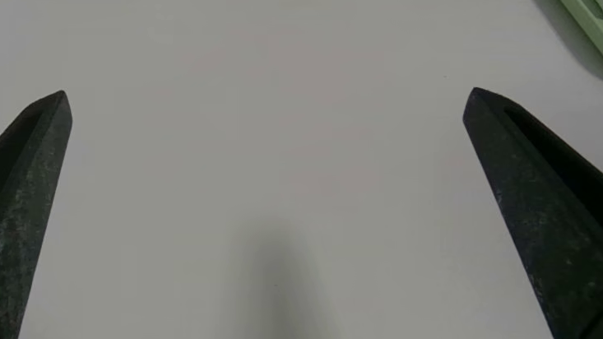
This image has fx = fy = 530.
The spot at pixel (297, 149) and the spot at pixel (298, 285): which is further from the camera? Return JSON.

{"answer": "spot at pixel (297, 149)"}

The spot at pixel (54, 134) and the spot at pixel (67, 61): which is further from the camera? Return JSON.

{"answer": "spot at pixel (67, 61)"}

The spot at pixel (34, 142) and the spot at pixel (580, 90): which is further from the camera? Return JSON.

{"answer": "spot at pixel (580, 90)"}

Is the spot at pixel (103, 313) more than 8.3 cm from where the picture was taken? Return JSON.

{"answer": true}

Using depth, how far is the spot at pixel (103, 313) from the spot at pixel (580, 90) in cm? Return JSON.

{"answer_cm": 24.6}

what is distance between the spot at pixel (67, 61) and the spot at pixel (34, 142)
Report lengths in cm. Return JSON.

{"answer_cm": 19.9}

